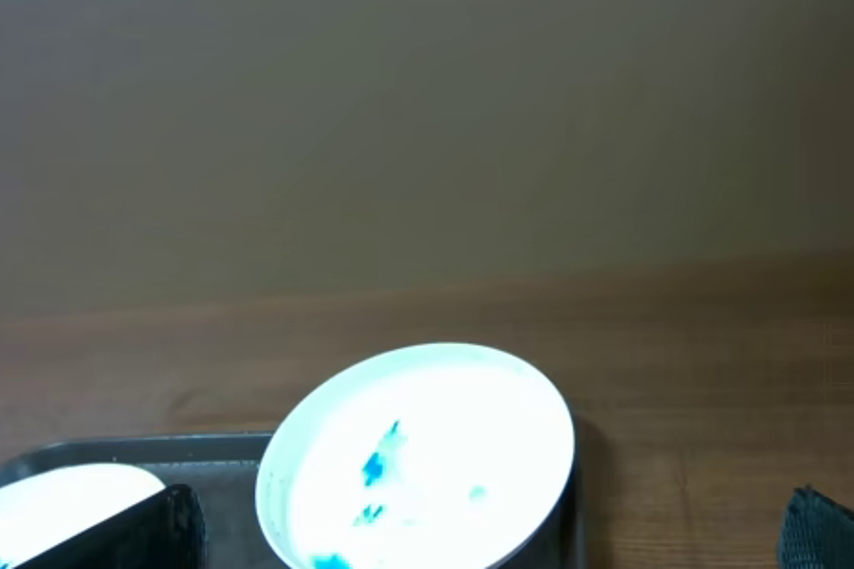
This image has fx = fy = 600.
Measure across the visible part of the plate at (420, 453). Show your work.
Physical span ≈ 17.6 cm
Opposite edges: (271, 544), (560, 399)
Span in the image = √((560 - 271)² + (544 - 399)²) = 323 px
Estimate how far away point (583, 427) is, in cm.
39.4
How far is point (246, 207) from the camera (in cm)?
61.8
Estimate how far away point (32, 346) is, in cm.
62.6
